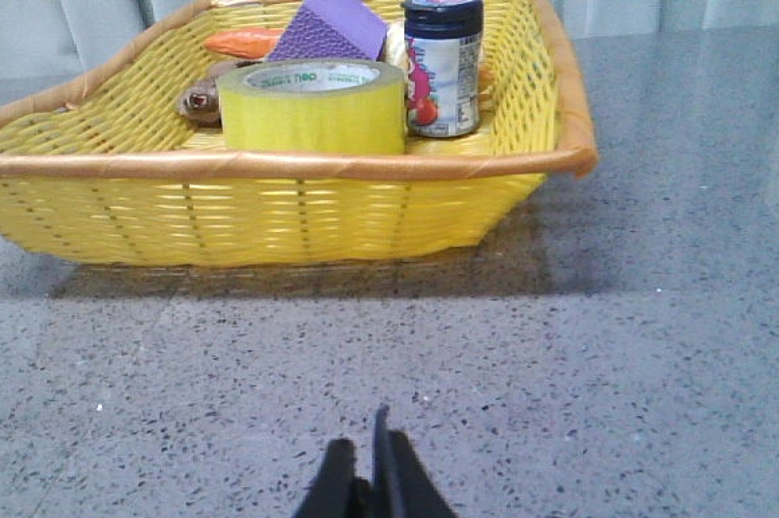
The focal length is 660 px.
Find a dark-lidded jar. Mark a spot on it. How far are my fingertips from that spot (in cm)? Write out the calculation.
Where the fingertips would meet: pixel (374, 488), depth ≈ 11.7 cm
Dark-lidded jar: pixel (443, 30), depth ≈ 39.3 cm
Forward = object depth - fingertip depth = 39.3 - 11.7 = 27.6 cm
Right of the fingertips ≈ 4.8 cm
Down from the fingertips ≈ -19.5 cm
Distance = √(forward² + right² + down²) = √(27.6² + 4.8² + (-19.5)²) = 34.1 cm
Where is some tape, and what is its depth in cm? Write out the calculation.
Position in the image: (329, 104)
Edges: (220, 106), (403, 106)
Span in the image = 403 - 220 = 183 px
True span ≈ 10.4 cm
Depth = focal length · true span / span in the image = 660 · 10.4 / 183 = 37.5 cm
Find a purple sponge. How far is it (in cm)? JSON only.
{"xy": [329, 27], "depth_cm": 43.7}
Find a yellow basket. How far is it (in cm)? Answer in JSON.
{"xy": [87, 171], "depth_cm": 26.1}
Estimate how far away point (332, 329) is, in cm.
26.9
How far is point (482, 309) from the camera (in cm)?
27.1
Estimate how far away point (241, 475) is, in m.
0.204
